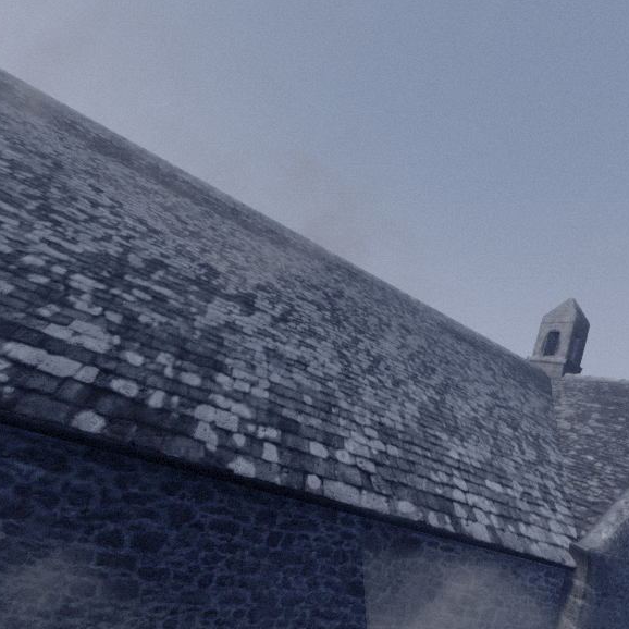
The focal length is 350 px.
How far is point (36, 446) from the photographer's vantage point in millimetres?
4158

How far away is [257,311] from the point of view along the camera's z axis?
7833 mm

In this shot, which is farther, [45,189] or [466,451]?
[466,451]

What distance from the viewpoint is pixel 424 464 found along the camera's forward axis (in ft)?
23.1

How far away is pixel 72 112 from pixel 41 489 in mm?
10367

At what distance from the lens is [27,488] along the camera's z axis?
4106 millimetres

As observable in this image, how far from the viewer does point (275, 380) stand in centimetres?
651

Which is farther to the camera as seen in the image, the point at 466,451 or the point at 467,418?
the point at 467,418

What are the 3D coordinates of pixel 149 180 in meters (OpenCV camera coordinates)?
(-4.65, -3.78, 10.07)

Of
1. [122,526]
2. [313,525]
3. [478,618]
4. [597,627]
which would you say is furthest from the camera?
[597,627]

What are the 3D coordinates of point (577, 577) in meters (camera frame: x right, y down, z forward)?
(5.61, 5.62, 7.15)

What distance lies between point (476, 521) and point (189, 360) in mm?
6185

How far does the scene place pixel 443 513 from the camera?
629 centimetres

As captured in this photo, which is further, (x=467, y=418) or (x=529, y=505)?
(x=467, y=418)

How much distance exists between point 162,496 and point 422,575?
474cm

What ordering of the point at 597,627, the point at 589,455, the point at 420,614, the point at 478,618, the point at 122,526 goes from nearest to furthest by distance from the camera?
the point at 122,526 → the point at 420,614 → the point at 478,618 → the point at 597,627 → the point at 589,455

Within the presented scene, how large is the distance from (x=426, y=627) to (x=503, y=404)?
7.16 m

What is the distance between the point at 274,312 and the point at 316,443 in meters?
3.32

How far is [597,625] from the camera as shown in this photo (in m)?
7.06

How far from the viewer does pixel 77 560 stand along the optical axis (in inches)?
167

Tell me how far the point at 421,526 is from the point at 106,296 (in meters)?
6.61

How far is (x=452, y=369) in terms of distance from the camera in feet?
36.1

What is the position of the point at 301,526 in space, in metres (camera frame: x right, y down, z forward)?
(-0.19, 3.27, 5.28)
